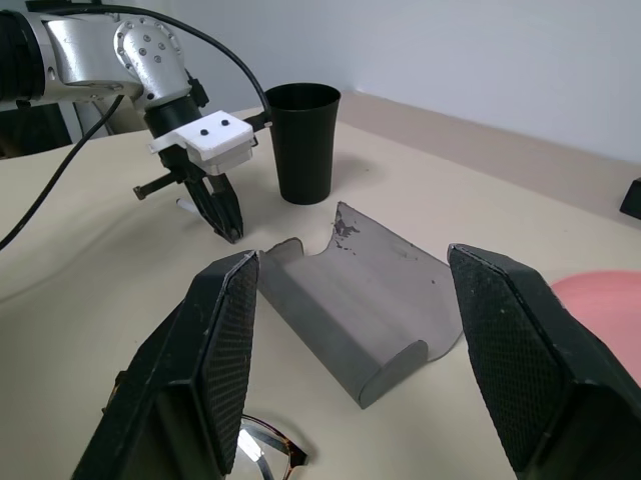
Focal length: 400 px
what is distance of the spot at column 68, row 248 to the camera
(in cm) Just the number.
37.3
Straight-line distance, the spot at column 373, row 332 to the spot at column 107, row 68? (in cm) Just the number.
27.7
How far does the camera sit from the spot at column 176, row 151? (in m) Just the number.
0.332
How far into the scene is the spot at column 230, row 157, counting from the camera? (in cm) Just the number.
30.8
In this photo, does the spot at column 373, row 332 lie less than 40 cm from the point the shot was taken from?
yes
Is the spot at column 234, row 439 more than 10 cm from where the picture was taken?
no
